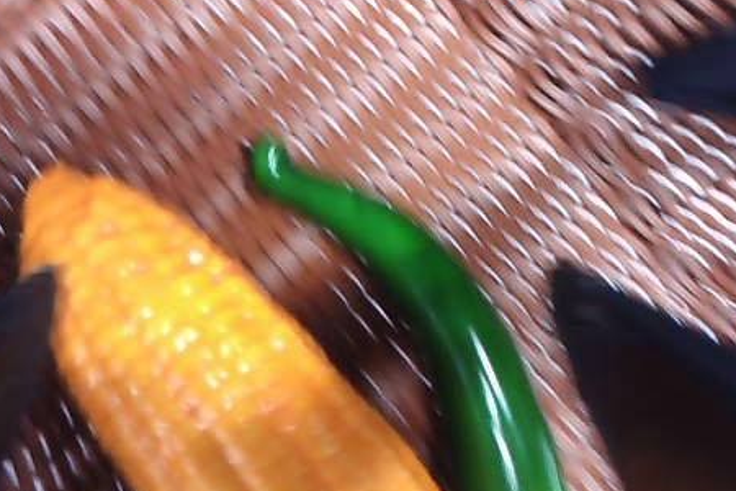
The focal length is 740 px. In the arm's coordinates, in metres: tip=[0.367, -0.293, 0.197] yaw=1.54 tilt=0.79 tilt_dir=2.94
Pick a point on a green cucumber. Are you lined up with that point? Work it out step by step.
Green cucumber: pixel (450, 306)
Where the gripper would land if it went straight down: (298, 330)
Offset right in the image: about 0.043 m
Offset up in the image: about 0.012 m
Image right, in the arm's axes = (cos(yaw), sin(yaw)) = (cos(1.54), sin(1.54)) = (0.031, 1.000)
Image up, in the arm's axes = (-sin(yaw), cos(yaw)) = (-1.000, 0.031)
Move = offset right * image right + offset up * image up = 0.043 * (0.031, 1.000) + 0.012 * (-1.000, 0.031) = (-0.011, 0.043) m
New position = tip + move = (0.367, -0.293) + (-0.011, 0.043) = (0.356, -0.250) m
Distance to move = sqrt((-0.011)^2 + 0.043^2) = 0.044 m
Lined up (within 0.02 m)? 0.044 >= 0.02, so no
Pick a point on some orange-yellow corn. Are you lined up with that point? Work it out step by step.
Orange-yellow corn: pixel (215, 380)
Where the gripper would land if it went straight down: (298, 330)
Offset right in the image: about -0.016 m
Offset up in the image: about -0.009 m
Image right, in the arm's axes = (cos(yaw), sin(yaw)) = (cos(1.54), sin(1.54)) = (0.031, 1.000)
Image up, in the arm's axes = (-sin(yaw), cos(yaw)) = (-1.000, 0.031)
Move = offset right * image right + offset up * image up = -0.016 * (0.031, 1.000) + (-0.009) * (-1.000, 0.031) = (0.009, -0.016) m
New position = tip + move = (0.367, -0.293) + (0.009, -0.016) = (0.376, -0.309) m
Distance to move = sqrt(0.009^2 + (-0.016)^2) = 0.018 m
Lined up (within 0.02 m)? 0.018 < 0.02, so yes
